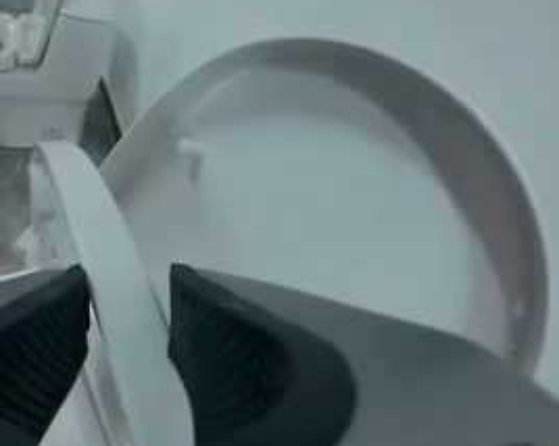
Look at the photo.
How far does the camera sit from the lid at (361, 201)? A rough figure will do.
207 millimetres.
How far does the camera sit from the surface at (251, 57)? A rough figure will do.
203 millimetres.
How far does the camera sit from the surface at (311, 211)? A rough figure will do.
231 millimetres.
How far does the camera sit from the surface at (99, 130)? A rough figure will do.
1080 millimetres.
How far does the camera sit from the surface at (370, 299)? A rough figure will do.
220 millimetres.
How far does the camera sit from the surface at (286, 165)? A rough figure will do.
232 millimetres.
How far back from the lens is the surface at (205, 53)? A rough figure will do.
622 millimetres.
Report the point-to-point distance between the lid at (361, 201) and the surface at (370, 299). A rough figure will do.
61 millimetres.
